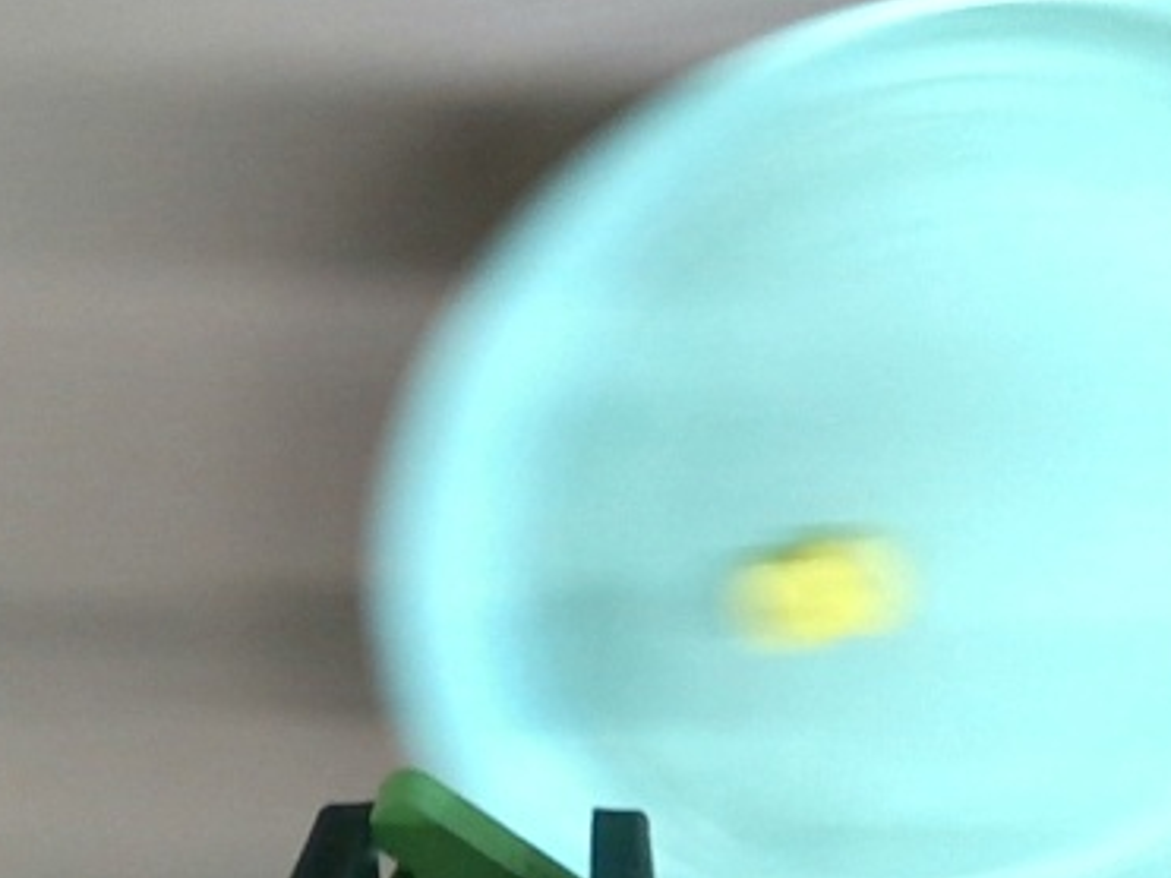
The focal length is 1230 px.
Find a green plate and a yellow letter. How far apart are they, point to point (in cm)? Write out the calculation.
Green plate: pixel (1068, 307), depth ≈ 21.3 cm
Yellow letter: pixel (822, 592), depth ≈ 22.5 cm
Difference in the image plane ≈ 6.5 cm
Depth difference = 22.5 - 21.3 = 1.2 cm
Total distance = √(difference in the image plane² + depth difference²) = √(6.5² + 1.2²) = 6.6 cm
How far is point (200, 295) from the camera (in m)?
0.216
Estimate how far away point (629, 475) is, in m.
0.221
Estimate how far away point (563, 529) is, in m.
0.222
